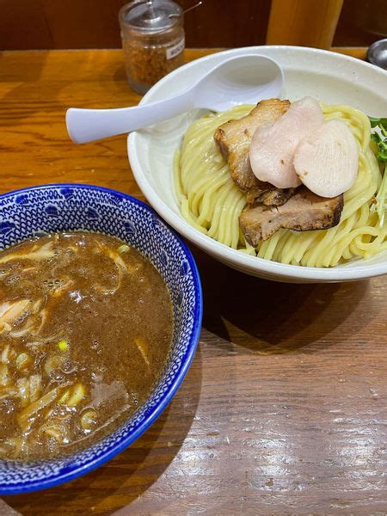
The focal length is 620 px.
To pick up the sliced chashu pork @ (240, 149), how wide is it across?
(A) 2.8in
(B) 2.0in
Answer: (B) 2.0in
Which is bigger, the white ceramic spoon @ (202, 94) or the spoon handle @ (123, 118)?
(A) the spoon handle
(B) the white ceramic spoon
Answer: (B) the white ceramic spoon
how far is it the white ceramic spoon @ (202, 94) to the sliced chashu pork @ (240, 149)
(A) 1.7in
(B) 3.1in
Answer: (B) 3.1in
